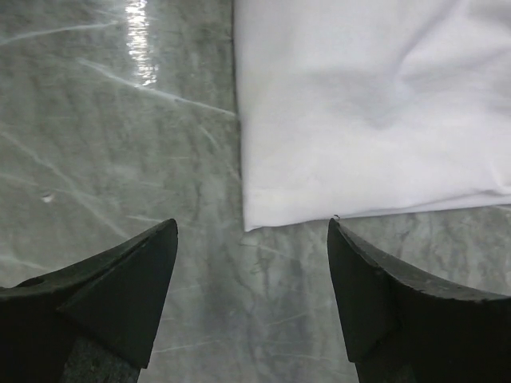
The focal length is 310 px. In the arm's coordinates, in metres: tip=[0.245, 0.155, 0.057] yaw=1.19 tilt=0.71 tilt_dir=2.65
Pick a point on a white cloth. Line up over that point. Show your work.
White cloth: at (375, 101)
Spot straight below the gripper: (247, 210)
Gap right in the image ≈ 0.073 m
Gap up in the image ≈ 0.063 m
Image right, in the arm's axes = (cos(yaw), sin(yaw)) = (cos(1.19), sin(1.19)) = (0.372, 0.928)
Image up, in the arm's axes = (-sin(yaw), cos(yaw)) = (-0.928, 0.372)
Move = gap right × image right + gap up × image up = 0.073 × (0.372, 0.928) + 0.063 × (-0.928, 0.372) = (-0.031, 0.091) m
Goal = tip + move = (0.245, 0.155) + (-0.031, 0.091) = (0.214, 0.246) m
Length of the move = √((-0.031)² + 0.091²) = 0.096 m
Lined up already (within 0.02 m)? 0.096 ≥ 0.02, so no
